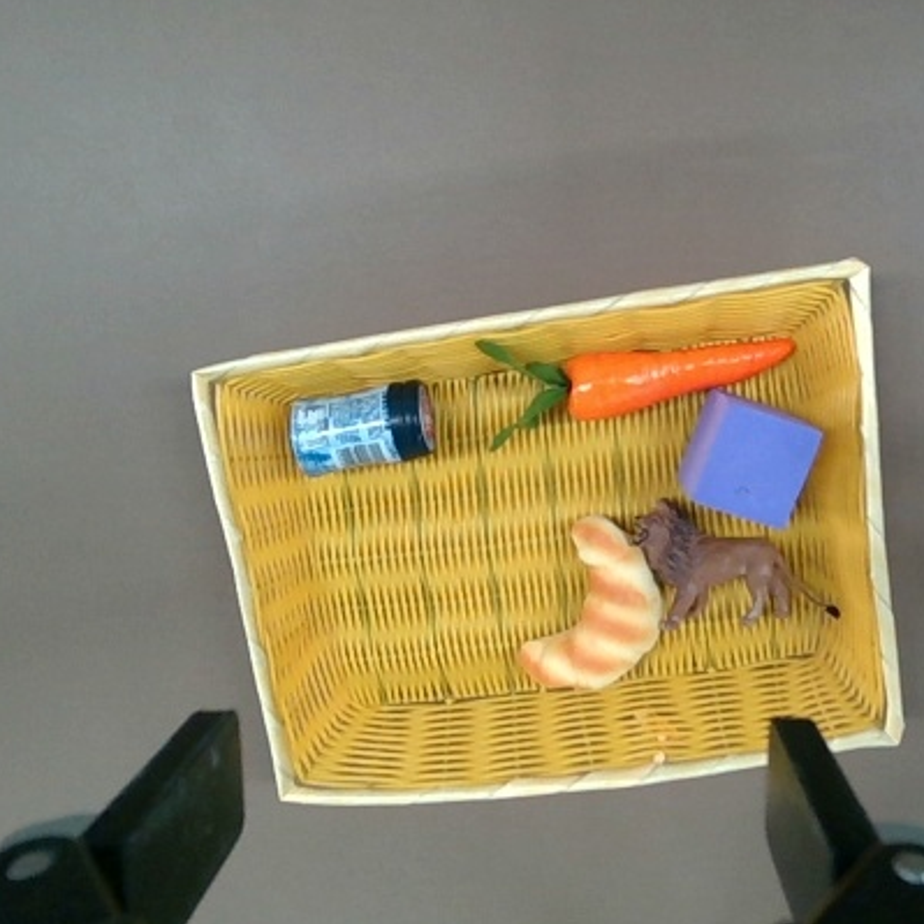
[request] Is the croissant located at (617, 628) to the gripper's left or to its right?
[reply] right
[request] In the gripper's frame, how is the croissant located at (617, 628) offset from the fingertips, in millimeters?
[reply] right by 42 millimeters, then down by 121 millimeters, then forward by 383 millimeters
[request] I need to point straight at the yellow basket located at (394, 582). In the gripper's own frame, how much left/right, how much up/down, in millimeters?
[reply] left by 103 millimeters, then down by 103 millimeters
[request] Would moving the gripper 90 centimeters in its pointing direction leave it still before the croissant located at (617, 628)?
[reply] no
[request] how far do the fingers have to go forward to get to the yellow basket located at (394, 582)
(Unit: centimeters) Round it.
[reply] ~42 centimeters
